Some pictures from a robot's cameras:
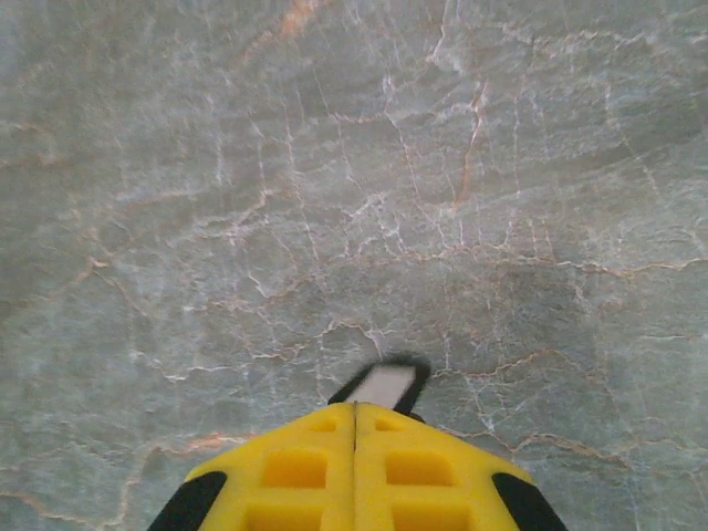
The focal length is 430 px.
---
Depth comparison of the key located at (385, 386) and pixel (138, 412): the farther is pixel (138, 412).
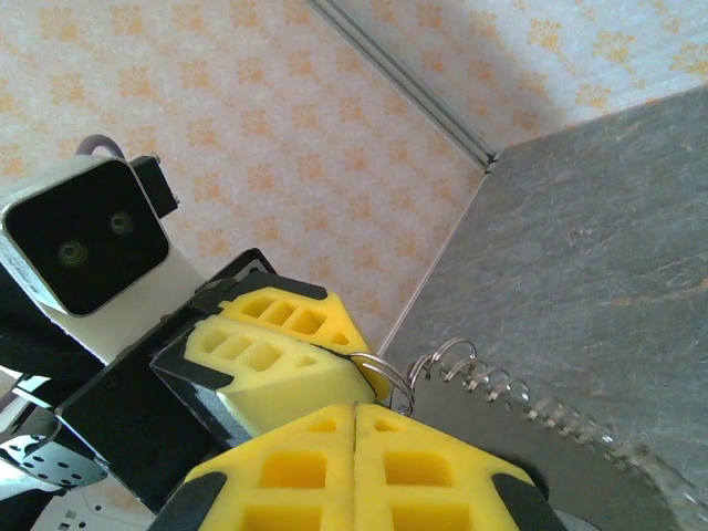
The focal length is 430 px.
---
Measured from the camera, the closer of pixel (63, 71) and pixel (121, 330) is pixel (121, 330).
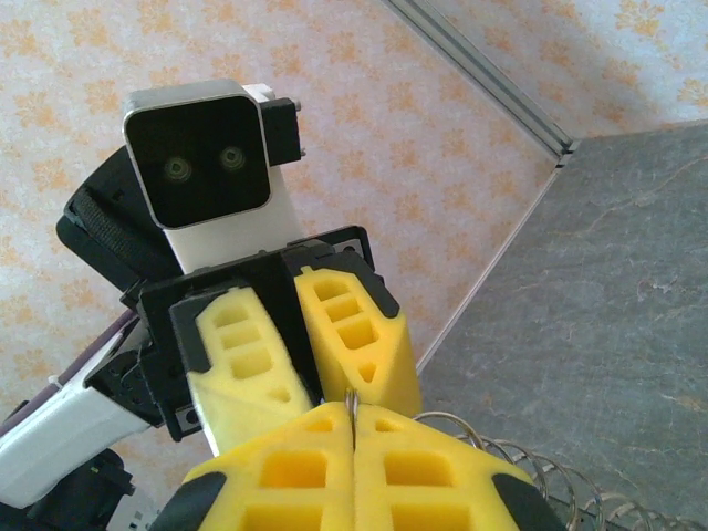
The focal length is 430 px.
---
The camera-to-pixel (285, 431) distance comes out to 76 mm.
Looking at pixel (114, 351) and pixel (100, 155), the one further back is pixel (100, 155).
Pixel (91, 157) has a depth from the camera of 657 mm.
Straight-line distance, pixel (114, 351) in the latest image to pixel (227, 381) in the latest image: 198 mm.
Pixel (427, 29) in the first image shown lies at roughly 151 mm from the camera.
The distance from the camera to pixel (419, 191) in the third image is 776 mm.
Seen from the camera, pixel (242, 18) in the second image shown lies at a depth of 746 mm.
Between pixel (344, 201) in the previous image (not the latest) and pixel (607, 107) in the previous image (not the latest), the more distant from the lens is pixel (344, 201) in the previous image (not the latest).
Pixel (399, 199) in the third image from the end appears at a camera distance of 152 mm.
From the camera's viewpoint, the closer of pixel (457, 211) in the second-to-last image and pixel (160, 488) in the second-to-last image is pixel (160, 488) in the second-to-last image.
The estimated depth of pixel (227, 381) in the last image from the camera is 110 mm.
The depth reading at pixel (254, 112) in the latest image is 147 mm.
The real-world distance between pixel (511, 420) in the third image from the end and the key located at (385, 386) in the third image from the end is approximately 41 mm.
